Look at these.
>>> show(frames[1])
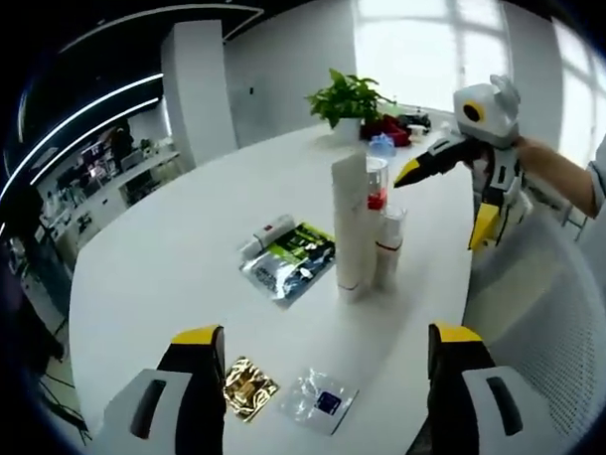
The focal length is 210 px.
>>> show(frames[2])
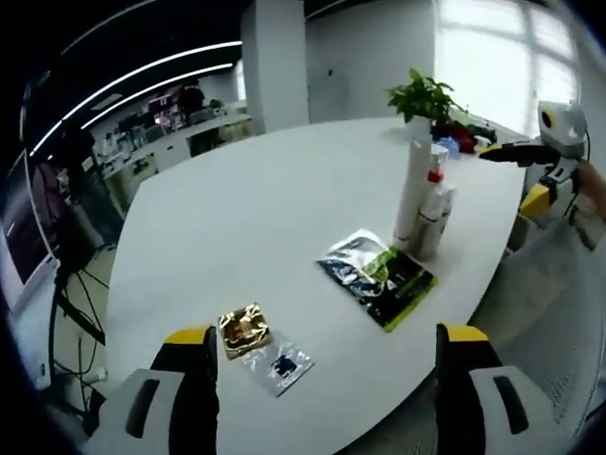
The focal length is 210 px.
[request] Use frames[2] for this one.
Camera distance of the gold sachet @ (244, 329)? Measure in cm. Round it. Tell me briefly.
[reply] Somewhere near 24 cm.
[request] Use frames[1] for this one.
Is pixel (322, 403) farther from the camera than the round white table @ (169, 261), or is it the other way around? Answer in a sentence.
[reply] The round white table @ (169, 261) is deeper.
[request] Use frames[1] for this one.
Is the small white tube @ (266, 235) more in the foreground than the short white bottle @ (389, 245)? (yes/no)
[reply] no
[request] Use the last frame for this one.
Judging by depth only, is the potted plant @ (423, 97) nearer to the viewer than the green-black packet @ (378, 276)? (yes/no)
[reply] no
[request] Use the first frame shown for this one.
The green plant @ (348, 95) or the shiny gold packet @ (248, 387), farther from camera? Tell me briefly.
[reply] The green plant, I'd say.
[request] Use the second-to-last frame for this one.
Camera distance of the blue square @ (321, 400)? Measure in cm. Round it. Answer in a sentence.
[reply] I'd estimate 16 cm.
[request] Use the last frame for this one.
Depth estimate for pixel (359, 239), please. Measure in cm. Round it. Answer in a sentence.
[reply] Pixel (359, 239) sits about 34 cm away.
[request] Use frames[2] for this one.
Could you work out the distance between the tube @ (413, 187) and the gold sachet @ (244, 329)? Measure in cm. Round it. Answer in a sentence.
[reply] The distance is about 28 cm.
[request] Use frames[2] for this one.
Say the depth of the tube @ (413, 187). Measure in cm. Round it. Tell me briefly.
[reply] Maybe 24 cm.
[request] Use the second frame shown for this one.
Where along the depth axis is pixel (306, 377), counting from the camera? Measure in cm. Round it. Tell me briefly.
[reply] Looks like 18 cm.
